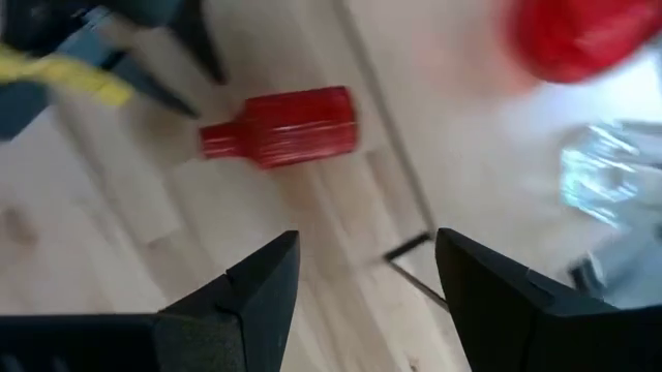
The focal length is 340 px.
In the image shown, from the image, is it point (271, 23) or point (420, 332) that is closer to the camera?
point (271, 23)

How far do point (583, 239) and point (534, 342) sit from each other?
0.22m

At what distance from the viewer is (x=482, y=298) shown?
0.08 m

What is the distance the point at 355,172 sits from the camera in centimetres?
33.6

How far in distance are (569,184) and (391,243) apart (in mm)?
176

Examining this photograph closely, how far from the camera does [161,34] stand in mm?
282

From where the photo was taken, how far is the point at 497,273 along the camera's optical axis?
0.240 feet

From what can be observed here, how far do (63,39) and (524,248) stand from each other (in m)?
0.29

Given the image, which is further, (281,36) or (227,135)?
(281,36)

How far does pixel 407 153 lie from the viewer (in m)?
0.19

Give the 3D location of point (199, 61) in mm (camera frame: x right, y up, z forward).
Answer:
(-96, 86, 230)

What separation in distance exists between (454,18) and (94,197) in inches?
11.99

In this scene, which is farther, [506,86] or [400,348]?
[400,348]

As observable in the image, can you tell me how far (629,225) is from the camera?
0.662 feet

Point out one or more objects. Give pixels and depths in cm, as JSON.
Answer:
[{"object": "fallen vase", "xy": [281, 128], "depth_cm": 25.9}]

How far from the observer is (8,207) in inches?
10.42

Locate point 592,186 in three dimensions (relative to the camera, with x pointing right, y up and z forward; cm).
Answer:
(16.1, 0.0, 21.0)

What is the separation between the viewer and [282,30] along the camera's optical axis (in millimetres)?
306
